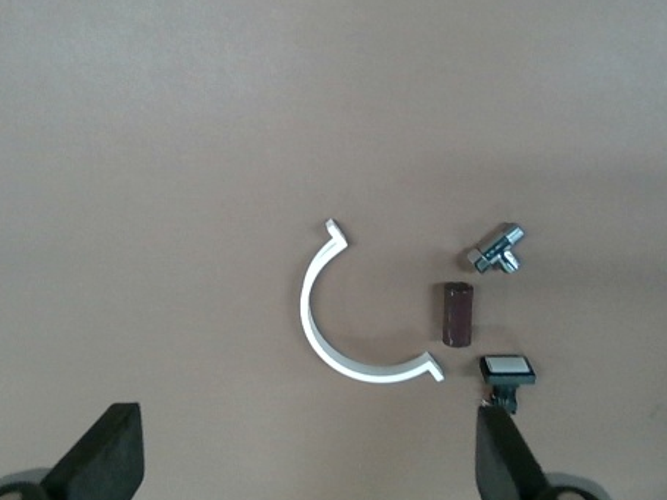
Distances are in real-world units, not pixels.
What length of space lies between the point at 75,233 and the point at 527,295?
46.6cm

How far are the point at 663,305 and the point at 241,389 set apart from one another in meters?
0.45

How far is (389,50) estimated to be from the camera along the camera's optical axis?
0.53 m

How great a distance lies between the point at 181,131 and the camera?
55.0cm

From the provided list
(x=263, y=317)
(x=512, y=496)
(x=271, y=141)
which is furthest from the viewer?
(x=263, y=317)

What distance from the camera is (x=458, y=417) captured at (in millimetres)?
622

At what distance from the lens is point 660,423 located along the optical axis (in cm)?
62.0

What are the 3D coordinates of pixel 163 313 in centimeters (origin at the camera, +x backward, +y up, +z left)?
(-59.8, -6.5, 17.7)

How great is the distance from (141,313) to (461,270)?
1.095 feet

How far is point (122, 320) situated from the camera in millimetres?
601

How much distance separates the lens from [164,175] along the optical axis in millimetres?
561

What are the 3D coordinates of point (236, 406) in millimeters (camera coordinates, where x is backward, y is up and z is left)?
(-624, -169, 104)

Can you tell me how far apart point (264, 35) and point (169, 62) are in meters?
0.09

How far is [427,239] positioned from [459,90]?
0.491ft

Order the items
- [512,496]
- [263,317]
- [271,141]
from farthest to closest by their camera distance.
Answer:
[263,317], [271,141], [512,496]

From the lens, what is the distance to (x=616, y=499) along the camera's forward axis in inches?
25.38

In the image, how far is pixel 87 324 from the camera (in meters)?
0.60

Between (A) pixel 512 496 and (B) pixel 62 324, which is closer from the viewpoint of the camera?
(A) pixel 512 496

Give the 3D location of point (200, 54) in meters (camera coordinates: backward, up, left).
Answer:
(-0.531, 0.185, 0.126)

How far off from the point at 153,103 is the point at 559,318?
1.523 feet

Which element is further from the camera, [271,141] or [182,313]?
[182,313]

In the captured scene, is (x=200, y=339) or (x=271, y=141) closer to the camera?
(x=271, y=141)

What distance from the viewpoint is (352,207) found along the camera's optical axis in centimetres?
56.6
